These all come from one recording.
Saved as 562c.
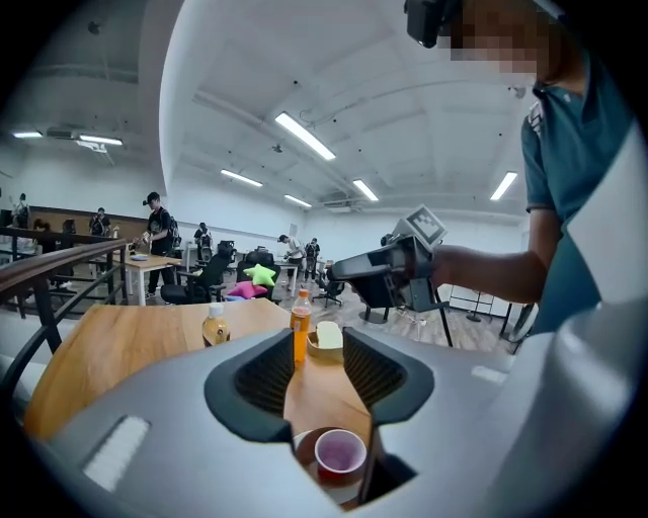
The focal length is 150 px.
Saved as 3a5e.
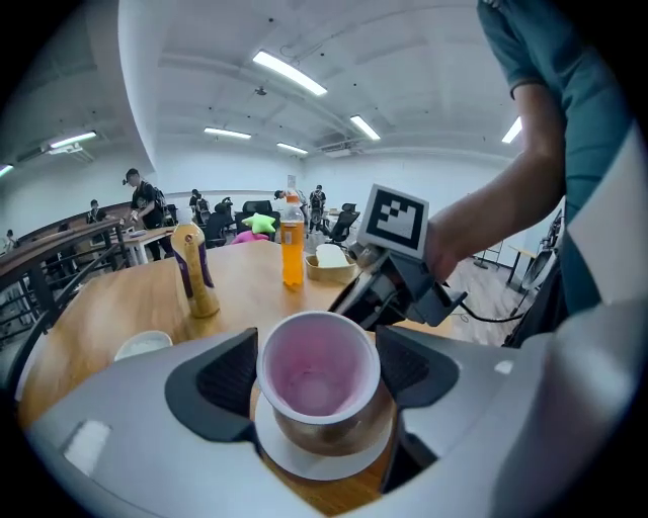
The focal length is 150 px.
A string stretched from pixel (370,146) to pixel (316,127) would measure 1.81 m.
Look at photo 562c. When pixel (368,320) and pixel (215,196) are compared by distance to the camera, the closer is pixel (368,320).
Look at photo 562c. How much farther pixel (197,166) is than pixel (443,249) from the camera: 3.40 m.
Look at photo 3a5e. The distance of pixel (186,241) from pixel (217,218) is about 1.93 m.
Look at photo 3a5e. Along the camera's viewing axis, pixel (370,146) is 4.09 m out.
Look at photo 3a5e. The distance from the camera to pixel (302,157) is 5.95 m.
